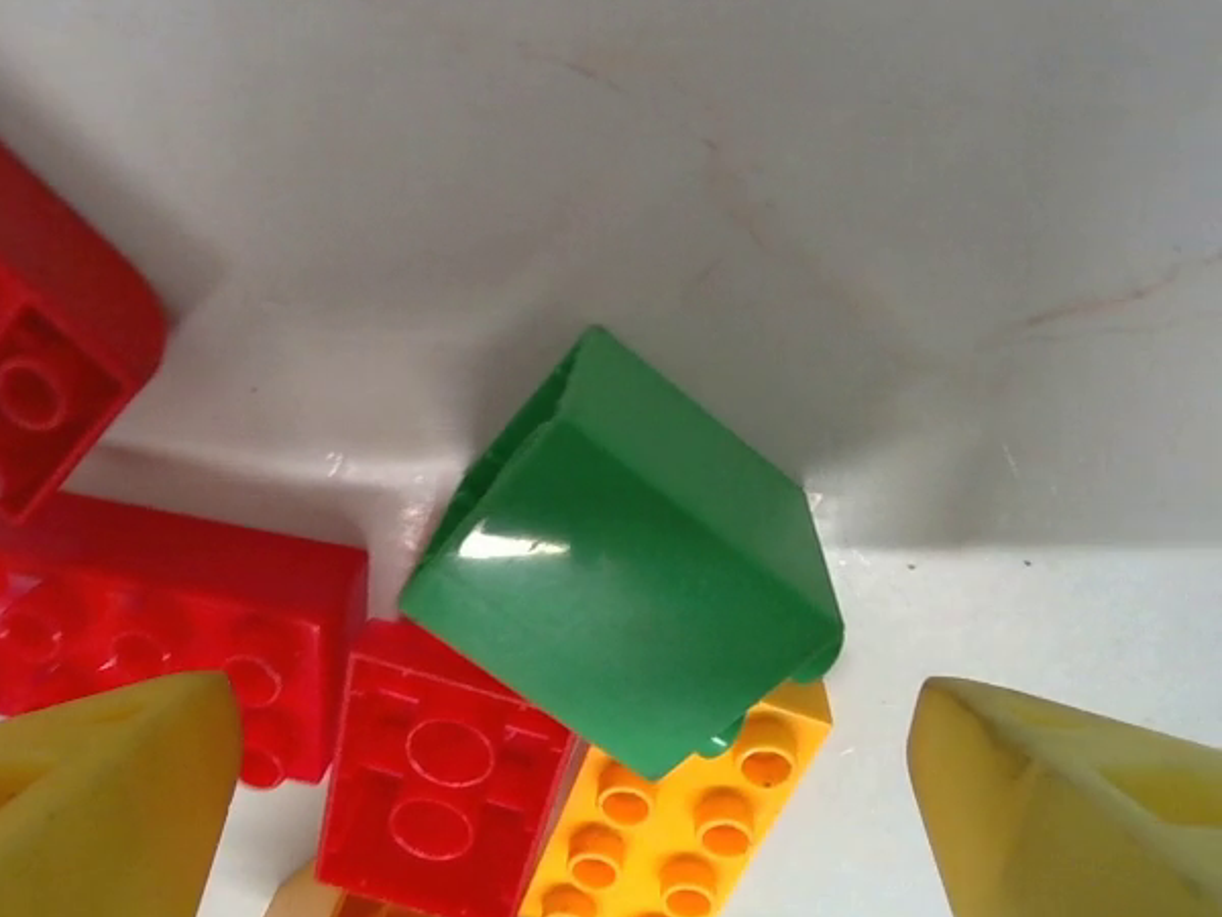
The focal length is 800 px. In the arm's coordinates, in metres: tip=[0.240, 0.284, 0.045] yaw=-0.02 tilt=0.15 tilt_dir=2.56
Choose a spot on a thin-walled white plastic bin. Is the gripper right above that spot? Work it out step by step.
Thin-walled white plastic bin: at (889, 190)
Where the gripper would land: (577, 716)
Gap right in the picture ≈ 0.033 m
Gap up in the picture ≈ 0.057 m
Picture right, in the arm's axes = (cos(yaw), sin(yaw)) = (cos(-0.02), sin(-0.02)) = (1.000, -0.020)
Picture up, in the arm's axes = (-sin(yaw), cos(yaw)) = (0.020, 1.000)
Move = gap right × picture right + gap up × picture up = 0.033 × (1.000, -0.020) + 0.057 × (0.020, 1.000) = (0.034, 0.056) m
Target = tip + move = (0.240, 0.284) + (0.034, 0.056) = (0.274, 0.340) m
Distance to move = √(0.034² + 0.056²) = 0.066 m
Lined up (within 0.02 m)? 0.066 ≥ 0.02, so no
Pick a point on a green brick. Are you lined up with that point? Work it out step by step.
Green brick: at (622, 561)
Where the gripper would land: (577, 716)
Gap right in the picture ≈ 0.005 m
Gap up in the picture ≈ 0.022 m
Picture right, in the arm's axes = (cos(yaw), sin(yaw)) = (cos(-0.02), sin(-0.02)) = (1.000, -0.020)
Picture up, in the arm's axes = (-sin(yaw), cos(yaw)) = (0.020, 1.000)
Move = gap right × picture right + gap up × picture up = 0.005 × (1.000, -0.020) + 0.022 × (0.020, 1.000) = (0.005, 0.022) m
Target = tip + move = (0.240, 0.284) + (0.005, 0.022) = (0.245, 0.306) m
Distance to move = √(0.005² + 0.022²) = 0.023 m
Lined up (within 0.02 m)? 0.023 ≥ 0.02, so no
